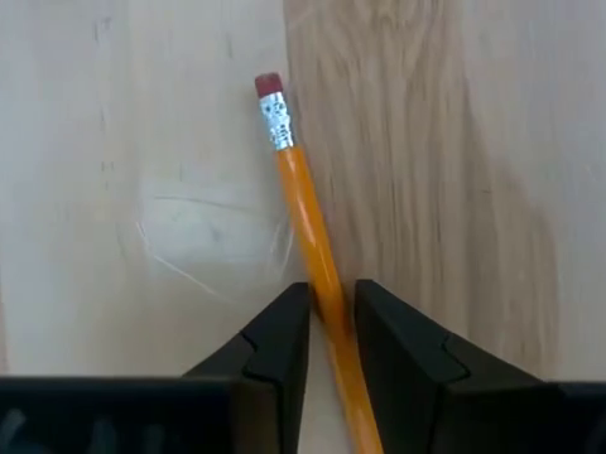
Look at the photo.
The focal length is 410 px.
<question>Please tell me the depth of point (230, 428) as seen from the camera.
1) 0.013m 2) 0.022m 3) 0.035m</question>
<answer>3</answer>
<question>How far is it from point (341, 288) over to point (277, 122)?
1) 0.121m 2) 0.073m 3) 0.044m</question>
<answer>3</answer>
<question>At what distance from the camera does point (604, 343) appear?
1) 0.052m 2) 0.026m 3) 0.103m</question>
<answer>3</answer>
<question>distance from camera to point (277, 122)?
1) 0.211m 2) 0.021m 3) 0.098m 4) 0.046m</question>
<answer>3</answer>
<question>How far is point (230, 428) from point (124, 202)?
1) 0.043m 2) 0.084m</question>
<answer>2</answer>
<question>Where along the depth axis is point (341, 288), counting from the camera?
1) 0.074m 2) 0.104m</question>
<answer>2</answer>
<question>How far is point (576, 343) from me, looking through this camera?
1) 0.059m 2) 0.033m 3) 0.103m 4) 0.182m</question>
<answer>3</answer>
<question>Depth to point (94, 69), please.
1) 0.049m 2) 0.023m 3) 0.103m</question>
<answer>3</answer>
